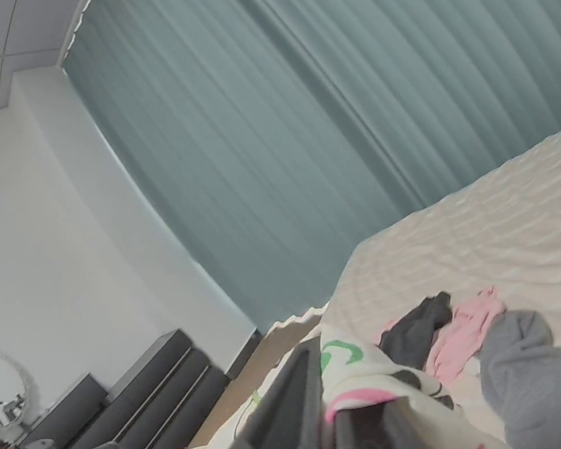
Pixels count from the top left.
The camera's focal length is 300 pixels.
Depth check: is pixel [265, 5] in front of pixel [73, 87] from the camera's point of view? yes
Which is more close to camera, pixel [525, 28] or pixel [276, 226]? pixel [525, 28]
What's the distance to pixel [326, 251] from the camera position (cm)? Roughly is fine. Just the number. 182
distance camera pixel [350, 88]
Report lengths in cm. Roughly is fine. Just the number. 128
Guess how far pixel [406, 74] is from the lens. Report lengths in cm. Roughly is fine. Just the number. 115
